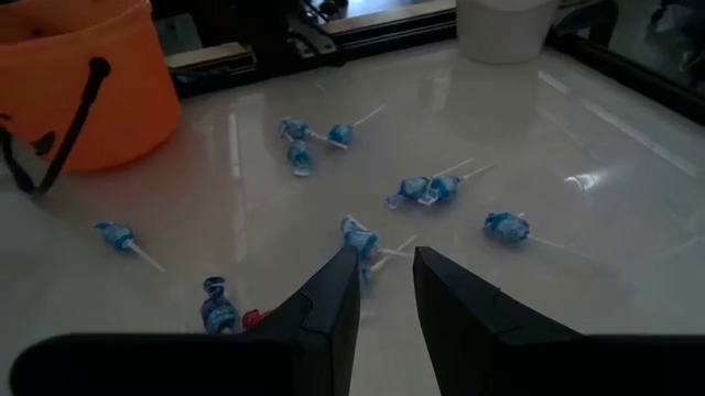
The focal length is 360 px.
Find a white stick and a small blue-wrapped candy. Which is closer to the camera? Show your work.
White stick: at (133, 246), depth ~ 28.3 cm
Small blue-wrapped candy: at (505, 226), depth ~ 25.0 cm
Compare the depths: 25.0 < 28.3
Closer to the camera: small blue-wrapped candy
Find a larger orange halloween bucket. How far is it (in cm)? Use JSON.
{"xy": [89, 102], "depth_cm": 29.9}
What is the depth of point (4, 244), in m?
0.308
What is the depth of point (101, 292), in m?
0.262
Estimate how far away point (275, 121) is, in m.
0.413
